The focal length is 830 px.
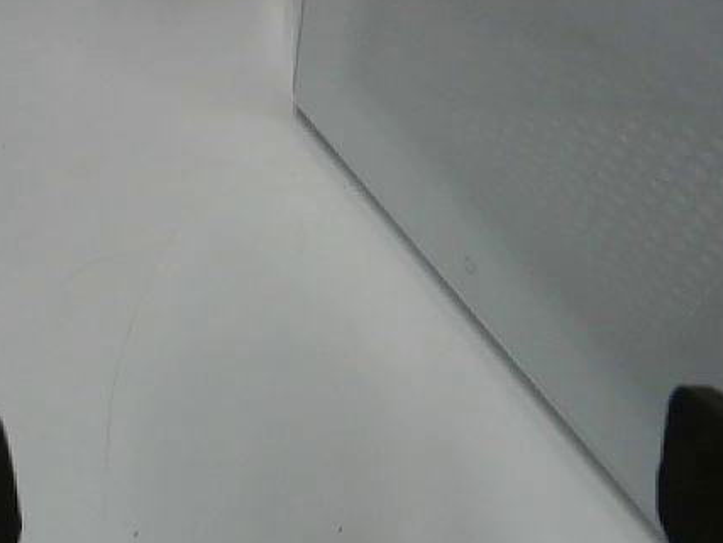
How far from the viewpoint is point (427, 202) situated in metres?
0.45

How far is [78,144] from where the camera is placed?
1.666ft

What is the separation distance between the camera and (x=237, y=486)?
37.8cm

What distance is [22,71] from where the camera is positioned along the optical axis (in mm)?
546

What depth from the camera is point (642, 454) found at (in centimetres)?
37.4

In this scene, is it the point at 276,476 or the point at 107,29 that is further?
the point at 107,29

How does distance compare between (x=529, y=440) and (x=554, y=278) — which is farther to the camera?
(x=529, y=440)

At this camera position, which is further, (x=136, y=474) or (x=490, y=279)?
(x=490, y=279)

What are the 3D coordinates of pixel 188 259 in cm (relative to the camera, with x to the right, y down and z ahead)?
(-9.6, -0.7, 46.0)

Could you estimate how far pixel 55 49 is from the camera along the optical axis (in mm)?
563

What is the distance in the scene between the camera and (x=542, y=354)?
1.346 feet

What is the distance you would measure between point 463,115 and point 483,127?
0.01 meters

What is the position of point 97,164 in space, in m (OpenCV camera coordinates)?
(-0.159, -0.064, 0.499)

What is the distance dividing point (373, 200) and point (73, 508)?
0.24m

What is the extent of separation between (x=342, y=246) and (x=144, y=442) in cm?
15.9

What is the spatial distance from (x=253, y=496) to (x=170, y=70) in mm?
312

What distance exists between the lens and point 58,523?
35.9cm

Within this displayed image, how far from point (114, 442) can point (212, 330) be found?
7.6cm

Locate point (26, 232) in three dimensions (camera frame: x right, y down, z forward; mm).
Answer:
(-186, -22, 460)

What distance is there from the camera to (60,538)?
35.5 cm

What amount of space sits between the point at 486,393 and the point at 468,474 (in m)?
0.05

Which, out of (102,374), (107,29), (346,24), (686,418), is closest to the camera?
(686,418)

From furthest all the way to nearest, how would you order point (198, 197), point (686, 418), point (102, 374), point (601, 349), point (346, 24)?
point (198, 197), point (346, 24), point (102, 374), point (601, 349), point (686, 418)
